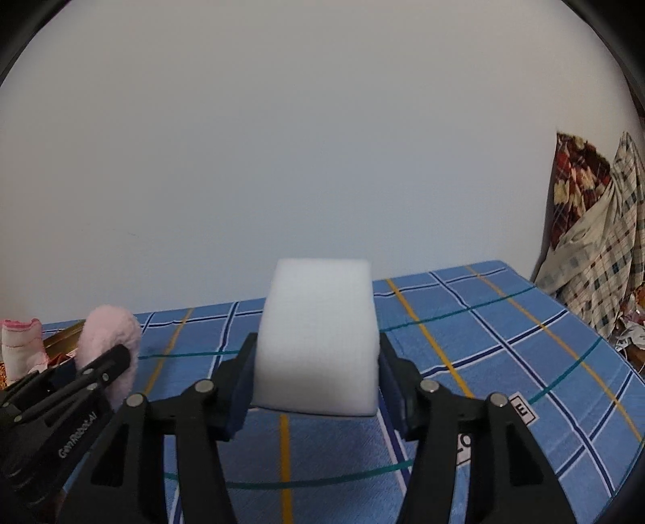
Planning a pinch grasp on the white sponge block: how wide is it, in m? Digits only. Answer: 0.058
